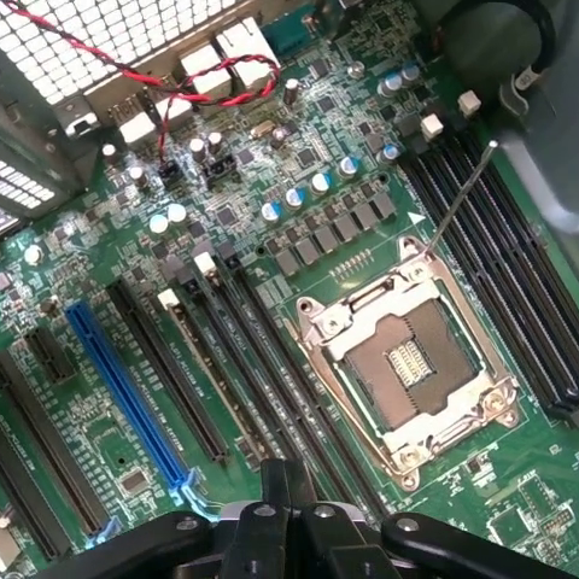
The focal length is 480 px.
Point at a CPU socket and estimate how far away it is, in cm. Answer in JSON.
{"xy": [405, 375], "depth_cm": 22.2}
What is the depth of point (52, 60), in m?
0.155
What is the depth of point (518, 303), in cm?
22.2
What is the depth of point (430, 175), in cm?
22.3
